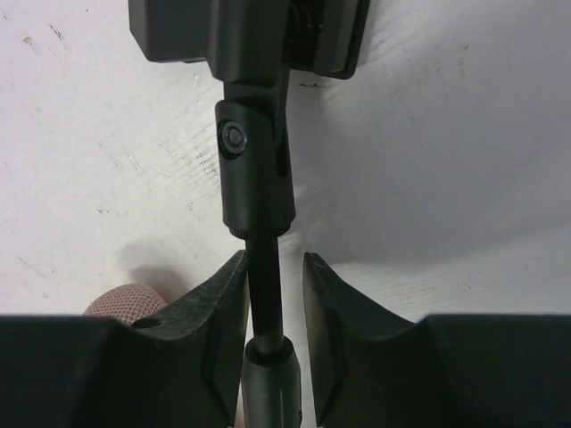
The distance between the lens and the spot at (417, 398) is 3.4 centimetres.
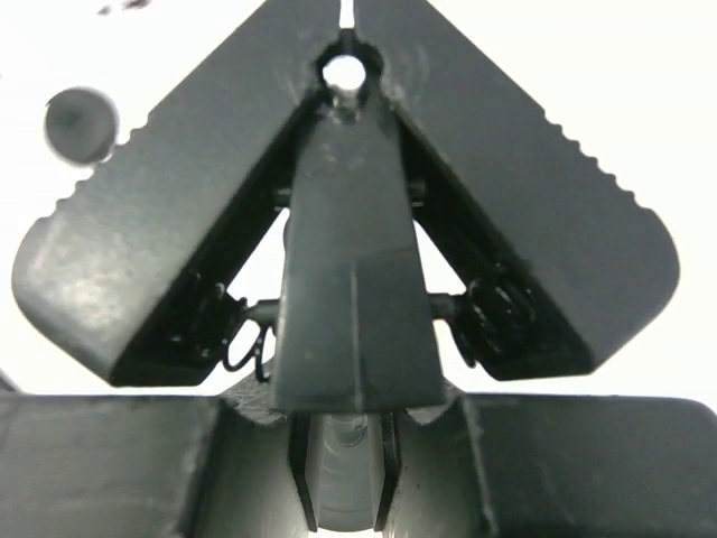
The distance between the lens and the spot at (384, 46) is 6.2 centimetres.
